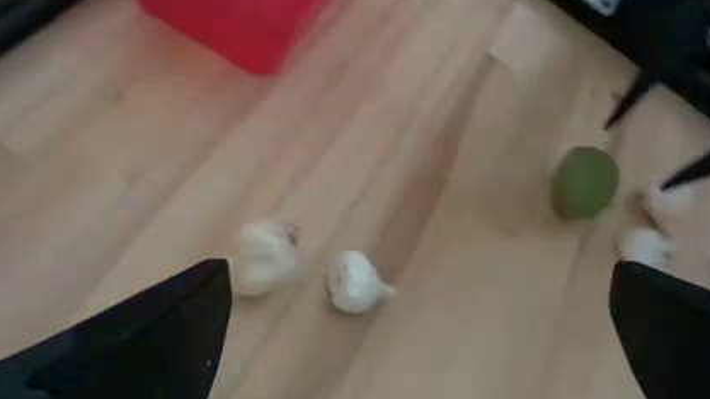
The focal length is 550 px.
- If this photo were turned upside down, would the white bulb at (646, 248) show up to the right or left of the garlic bulb at (360, 290)?
Options: right | left
- left
- When the wrist drifts left in the image from above the garlic bulb at (360, 290), is it going toward or away from the green fruit at (586, 174)?
Options: away from | toward
- away from
- Would the white bulb at (646, 248) be on the right or left hand side of a person looking over the camera's shoulder?
Options: right | left
- right
- If this photo were printed as a transparency, would the green fruit at (586, 174) appear on the right or left when viewed face-down?
Options: right | left
- left
